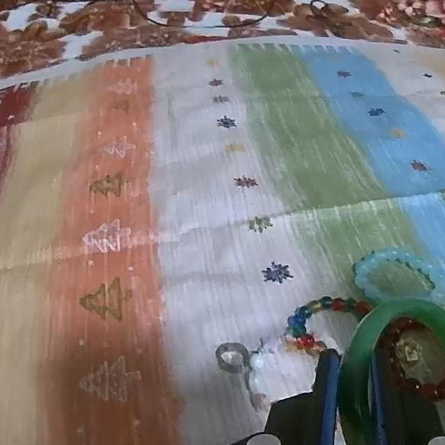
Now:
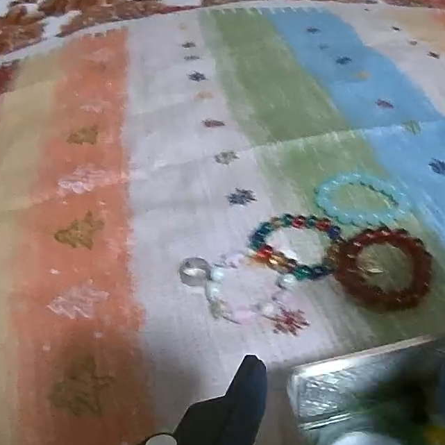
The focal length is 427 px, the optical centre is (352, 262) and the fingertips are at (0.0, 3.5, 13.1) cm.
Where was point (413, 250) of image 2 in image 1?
out of view
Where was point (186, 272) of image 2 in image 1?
[223, 357]
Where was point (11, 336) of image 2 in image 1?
[40, 413]
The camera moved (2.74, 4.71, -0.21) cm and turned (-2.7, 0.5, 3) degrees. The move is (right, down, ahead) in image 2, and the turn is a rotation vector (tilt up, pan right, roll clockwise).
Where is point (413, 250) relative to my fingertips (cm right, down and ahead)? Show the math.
Same point in image 1: out of view, so can't triangulate
Depth: about 31.4 cm
Right of the camera = (x - centre x) * depth / focal length = (413 - 352) * 31.4 / 427 = 4.5 cm
Down from the camera = (y - centre y) * depth / focal length = (250 - 262) * 31.4 / 427 = -0.9 cm
From the fingertips = (right, down, depth) - fingertips = (4.5, -0.9, 31.4) - (0.0, 3.5, 13.1) = (4.5, -4.4, 18.3) cm
Between the fingers? no
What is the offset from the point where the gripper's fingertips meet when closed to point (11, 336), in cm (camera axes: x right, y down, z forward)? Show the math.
Same point in image 1: (40, 413)
Lens distortion: too large to triangulate
Depth: about 20.9 cm
Right of the camera: about -22.1 cm
Down from the camera: about 4.8 cm
From the fingertips = (right, down, depth) - fingertips = (-22.1, 4.8, 20.9) - (0.0, 3.5, 13.1) = (-22.1, 1.3, 7.8) cm
Between the fingers? no
